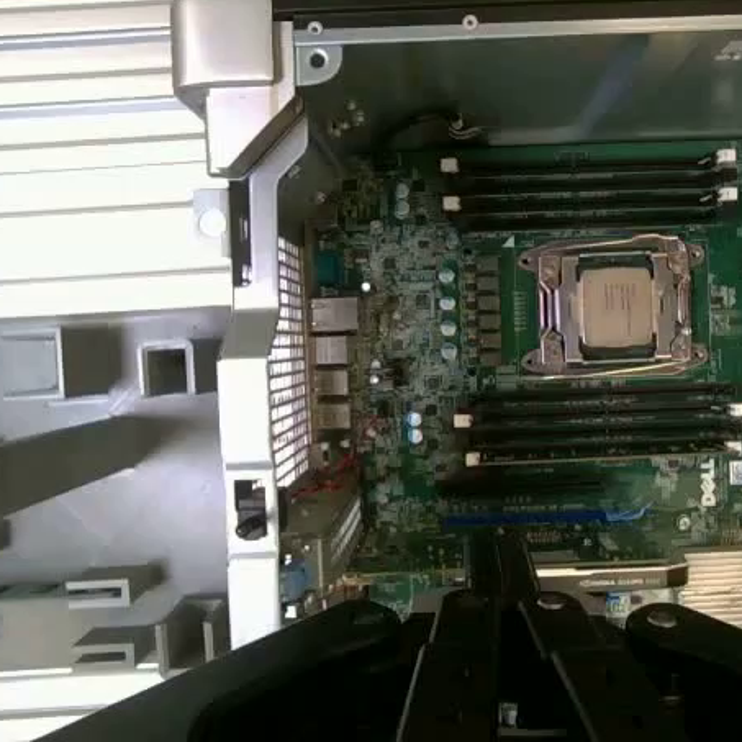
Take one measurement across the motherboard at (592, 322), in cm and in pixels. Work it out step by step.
True size ~ 23.4 cm
Endpoints: (592, 144), (592, 593)
Size in the image = 593 - 144 = 449 px
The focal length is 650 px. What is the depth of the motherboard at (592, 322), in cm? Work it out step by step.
Depth = focal length * true size / size in the image = 650 * 23.4 / 449 = 33.9 cm
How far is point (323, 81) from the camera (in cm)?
21.1
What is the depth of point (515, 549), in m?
0.14
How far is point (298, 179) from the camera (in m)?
0.25
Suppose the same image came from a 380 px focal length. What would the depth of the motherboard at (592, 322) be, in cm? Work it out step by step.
Depth = focal length * true size / size in the image = 380 * 23.4 / 449 = 19.8 cm
